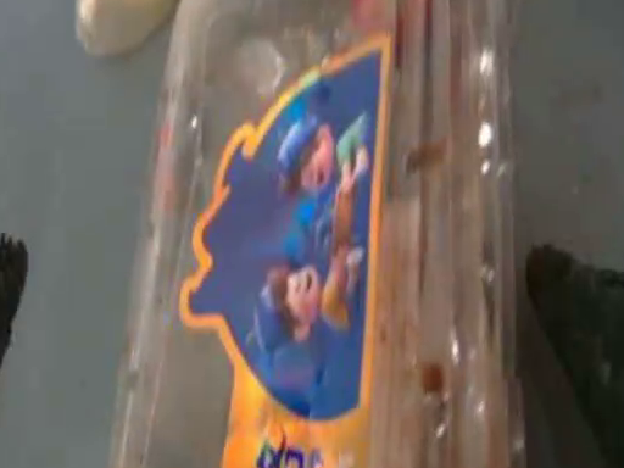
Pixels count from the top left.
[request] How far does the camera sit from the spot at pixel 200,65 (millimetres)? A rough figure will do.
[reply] 176 millimetres
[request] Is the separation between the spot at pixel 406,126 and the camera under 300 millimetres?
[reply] yes
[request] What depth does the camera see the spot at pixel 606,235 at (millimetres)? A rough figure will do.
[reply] 139 millimetres
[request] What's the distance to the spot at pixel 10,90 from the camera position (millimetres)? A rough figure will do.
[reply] 322 millimetres
